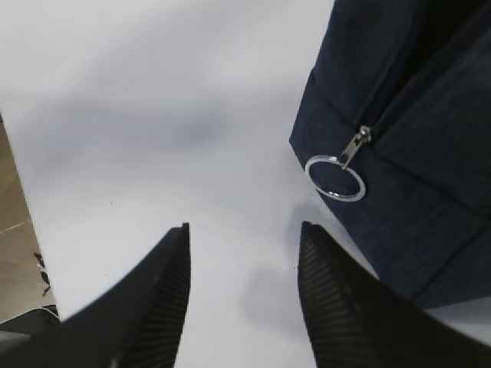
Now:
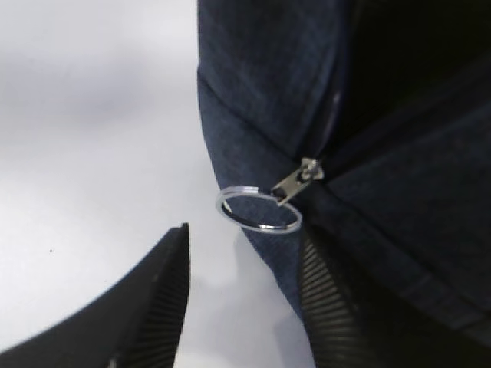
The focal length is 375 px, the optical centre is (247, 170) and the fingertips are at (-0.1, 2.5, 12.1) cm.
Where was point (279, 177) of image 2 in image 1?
[345, 144]
